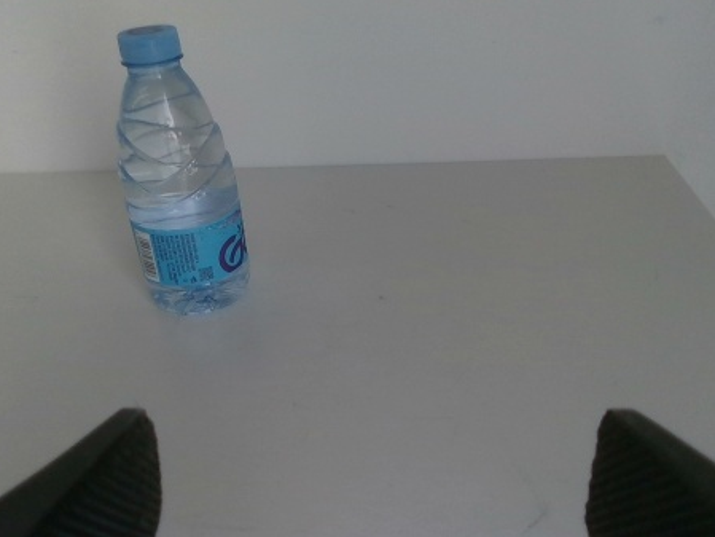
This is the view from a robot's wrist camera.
Prompt: So how far away from us is point (605,274) in this picture? Answer in mm. Roughly is fine.
Response: 460

Prompt: Does point (282,156) appear closer to the camera than point (406,246) in this picture? True or false?
Response: False

Prompt: How far is point (142,123) from me, looking through this camera? Answer in mm. Roughly is fine.
Response: 372

Prompt: Are the camera and point (523,11) more than 1000mm apart? True or false?
Response: False

Prompt: I want to know how far point (18,431) is from the camera. Answer in mm. Roughly is fine.
Response: 353

Prompt: Say how far point (605,274) is from point (142,123). Answer in mm. Roughly is fine.
Response: 293

Prompt: Between point (523,11) and point (282,156), how far is it? Answer in mm. Roughly is fine.
Response: 232

Prompt: How far does point (18,431) sit from point (406,246)? Answer in mm. Roughly is fine.
Response: 273

